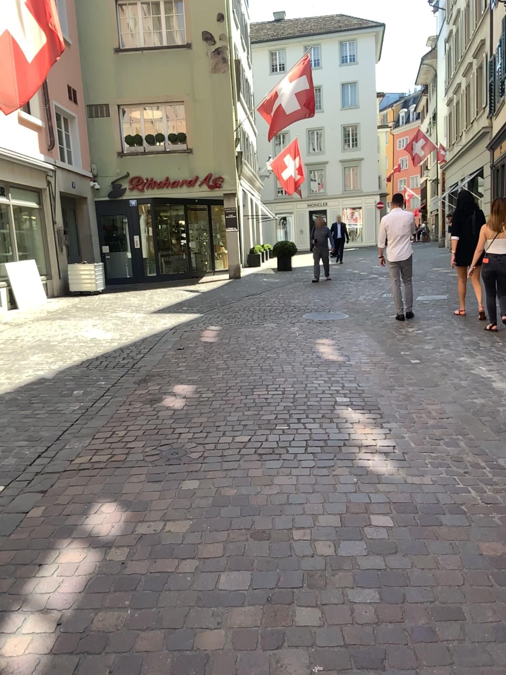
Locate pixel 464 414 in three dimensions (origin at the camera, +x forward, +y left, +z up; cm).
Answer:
(402, -149, -56)

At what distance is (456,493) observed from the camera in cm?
283

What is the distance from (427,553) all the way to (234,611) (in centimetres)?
84

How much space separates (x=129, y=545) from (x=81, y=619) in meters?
0.48

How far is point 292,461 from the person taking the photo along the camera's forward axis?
10.8 ft

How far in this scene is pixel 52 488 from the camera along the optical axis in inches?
124

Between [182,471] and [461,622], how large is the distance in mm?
1737

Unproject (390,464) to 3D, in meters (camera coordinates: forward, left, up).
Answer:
(3.20, -0.77, -0.73)

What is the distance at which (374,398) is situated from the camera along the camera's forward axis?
443 cm

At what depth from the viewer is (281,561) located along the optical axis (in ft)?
7.53

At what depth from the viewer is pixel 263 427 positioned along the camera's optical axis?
12.7 ft

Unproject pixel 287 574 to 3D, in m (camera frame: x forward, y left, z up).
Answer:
(2.21, -0.13, -0.93)

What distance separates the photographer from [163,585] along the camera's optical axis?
2.18m

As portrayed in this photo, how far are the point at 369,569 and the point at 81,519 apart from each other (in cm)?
140

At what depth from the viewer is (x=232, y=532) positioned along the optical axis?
2539 millimetres

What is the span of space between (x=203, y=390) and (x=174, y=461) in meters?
1.50

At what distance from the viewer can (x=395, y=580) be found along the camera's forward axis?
84.5 inches
